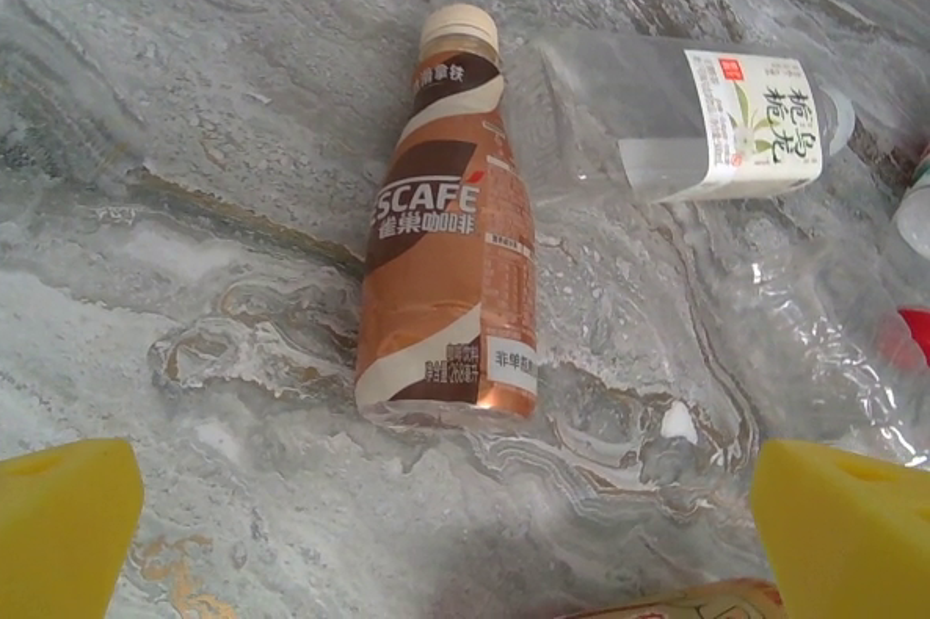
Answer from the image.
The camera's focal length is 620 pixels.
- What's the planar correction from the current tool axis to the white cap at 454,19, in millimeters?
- The alignment correction needed for the white cap at 454,19 in the gripper's frame is 4 millimeters right and 47 millimeters up.
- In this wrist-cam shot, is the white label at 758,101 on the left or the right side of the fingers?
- The white label at 758,101 lies to the gripper's right.
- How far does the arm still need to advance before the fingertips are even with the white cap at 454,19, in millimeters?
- The fingertips would come level with the white cap at 454,19 after a forward move of 192 millimeters.
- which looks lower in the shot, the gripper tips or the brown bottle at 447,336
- In the shot, the gripper tips appear lower than the brown bottle at 447,336.
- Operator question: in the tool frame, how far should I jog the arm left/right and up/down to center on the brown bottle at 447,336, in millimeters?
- Aligning the claw with the brown bottle at 447,336 in gripper coordinates takes 1 millimeter right and 32 millimeters down.
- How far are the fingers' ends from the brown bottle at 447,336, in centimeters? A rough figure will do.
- The Euclidean distance from the gripper fingertips to the brown bottle at 447,336 is 9 centimeters.
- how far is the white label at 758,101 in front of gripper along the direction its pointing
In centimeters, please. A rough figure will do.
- Projected onto the approach axis, the distance from the fingertips to the white label at 758,101 comes to 21 centimeters.
